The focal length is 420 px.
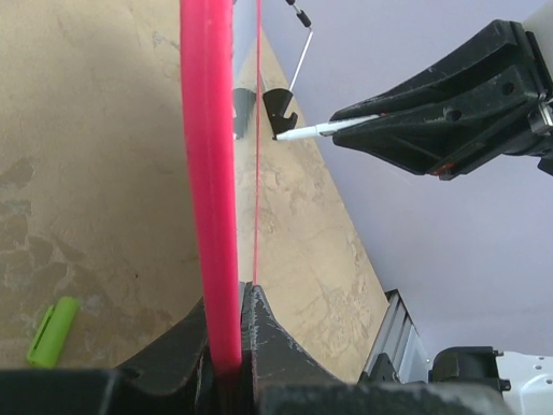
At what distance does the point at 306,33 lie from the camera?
0.733m

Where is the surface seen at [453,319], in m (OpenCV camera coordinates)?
(0.315, 0.200, 0.747)

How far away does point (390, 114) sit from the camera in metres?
0.296

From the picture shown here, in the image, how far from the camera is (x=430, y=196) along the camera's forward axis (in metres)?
0.714

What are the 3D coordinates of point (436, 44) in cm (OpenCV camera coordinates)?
(24.5, -25.0, 66.1)

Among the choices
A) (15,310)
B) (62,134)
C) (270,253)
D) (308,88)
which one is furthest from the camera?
(308,88)

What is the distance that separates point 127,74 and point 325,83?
0.439m

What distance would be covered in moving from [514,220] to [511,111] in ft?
1.574

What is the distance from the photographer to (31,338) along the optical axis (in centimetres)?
21.4

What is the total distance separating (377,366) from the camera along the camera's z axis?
0.567m

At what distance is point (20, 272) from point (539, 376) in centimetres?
46.1

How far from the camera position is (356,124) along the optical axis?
0.986 ft

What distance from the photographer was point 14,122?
256mm

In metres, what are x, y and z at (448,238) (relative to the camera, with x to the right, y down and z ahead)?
(0.290, 0.052, 0.718)

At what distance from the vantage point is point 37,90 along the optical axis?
0.279m

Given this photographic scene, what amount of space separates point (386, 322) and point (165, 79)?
19.77 inches

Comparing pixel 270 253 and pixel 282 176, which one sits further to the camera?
pixel 282 176

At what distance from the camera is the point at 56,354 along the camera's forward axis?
21.8 cm

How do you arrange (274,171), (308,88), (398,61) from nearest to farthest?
(274,171)
(398,61)
(308,88)

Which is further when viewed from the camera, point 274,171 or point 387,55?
point 387,55

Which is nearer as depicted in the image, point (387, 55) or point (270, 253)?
point (270, 253)

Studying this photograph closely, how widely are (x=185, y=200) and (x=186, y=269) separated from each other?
0.215ft

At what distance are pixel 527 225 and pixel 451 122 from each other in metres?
0.487
